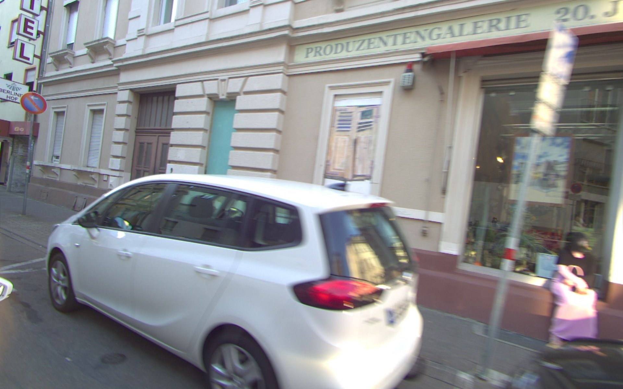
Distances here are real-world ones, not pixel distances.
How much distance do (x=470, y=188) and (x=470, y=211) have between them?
0.37 meters

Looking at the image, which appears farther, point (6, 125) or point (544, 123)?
point (6, 125)

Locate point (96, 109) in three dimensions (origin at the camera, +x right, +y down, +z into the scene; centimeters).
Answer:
(-749, -312, 1107)

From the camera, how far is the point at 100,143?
422 inches

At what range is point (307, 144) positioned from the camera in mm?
6545

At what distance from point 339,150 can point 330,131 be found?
0.42 metres

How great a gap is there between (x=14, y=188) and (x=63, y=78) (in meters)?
6.63

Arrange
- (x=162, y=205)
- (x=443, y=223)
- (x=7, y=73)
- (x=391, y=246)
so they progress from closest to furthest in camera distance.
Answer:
1. (x=391, y=246)
2. (x=162, y=205)
3. (x=443, y=223)
4. (x=7, y=73)

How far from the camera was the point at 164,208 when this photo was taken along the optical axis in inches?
108

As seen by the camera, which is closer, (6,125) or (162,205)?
(162,205)

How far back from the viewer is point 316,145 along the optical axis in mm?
6386

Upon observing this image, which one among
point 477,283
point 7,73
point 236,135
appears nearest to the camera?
point 477,283

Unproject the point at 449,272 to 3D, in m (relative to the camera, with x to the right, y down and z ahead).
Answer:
(2.12, 1.03, 4.98)

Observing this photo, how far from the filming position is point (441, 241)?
16.8 feet

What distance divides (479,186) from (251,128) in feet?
15.3

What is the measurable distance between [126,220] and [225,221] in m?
1.73

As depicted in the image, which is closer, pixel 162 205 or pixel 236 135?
pixel 162 205

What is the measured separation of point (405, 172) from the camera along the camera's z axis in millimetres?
5458

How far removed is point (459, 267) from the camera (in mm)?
5186

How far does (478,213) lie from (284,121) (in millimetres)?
4144

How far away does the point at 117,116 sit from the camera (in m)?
10.0

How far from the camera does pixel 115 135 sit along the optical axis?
32.5 feet

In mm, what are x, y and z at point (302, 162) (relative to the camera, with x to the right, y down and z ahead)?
(-203, -799, 6535)
